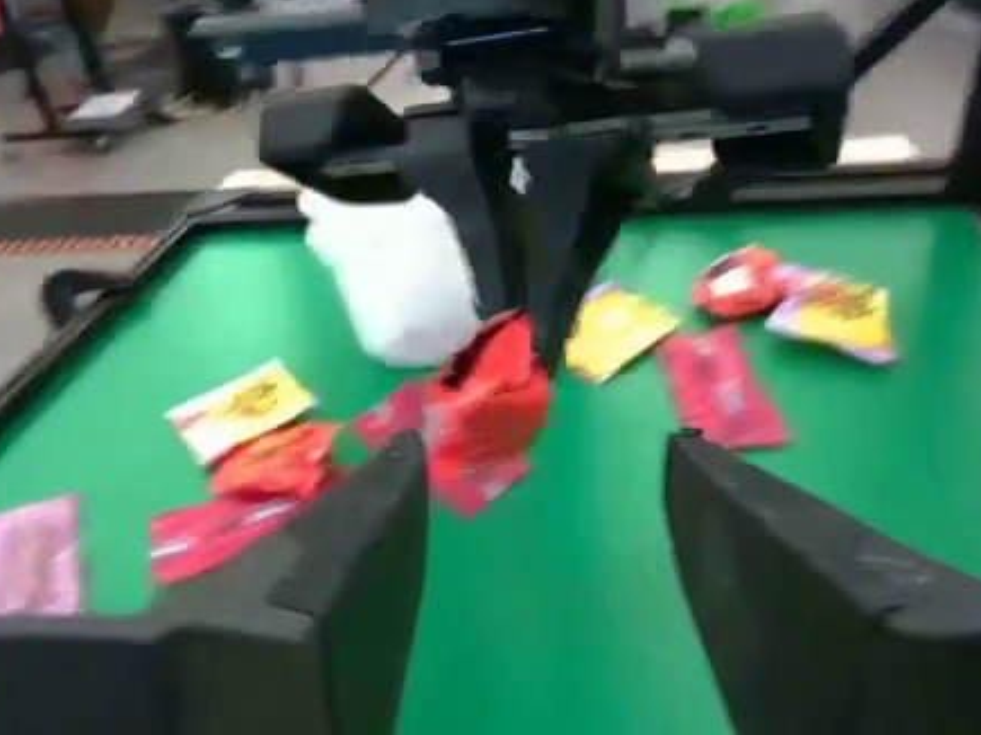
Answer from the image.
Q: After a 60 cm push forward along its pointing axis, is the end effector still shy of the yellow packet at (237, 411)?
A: nope
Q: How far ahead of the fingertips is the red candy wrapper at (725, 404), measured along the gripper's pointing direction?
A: Only counting the approach direction, the red candy wrapper at (725, 404) is forward of the fingertip plane by 30.0 cm.
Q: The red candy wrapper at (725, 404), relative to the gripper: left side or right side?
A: Relative to my fingers, the red candy wrapper at (725, 404) is on my right.
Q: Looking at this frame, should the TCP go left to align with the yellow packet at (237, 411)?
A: yep
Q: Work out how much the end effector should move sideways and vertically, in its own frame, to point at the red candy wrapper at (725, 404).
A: Aligning the claw with the red candy wrapper at (725, 404) in the end effector's frame takes 13.4 cm to the right and 13.2 cm down.
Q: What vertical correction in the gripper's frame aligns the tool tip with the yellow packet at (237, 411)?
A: The TCP, moving up or down in the gripper's frame to center on the yellow packet at (237, 411), needs to go 15.2 cm down.
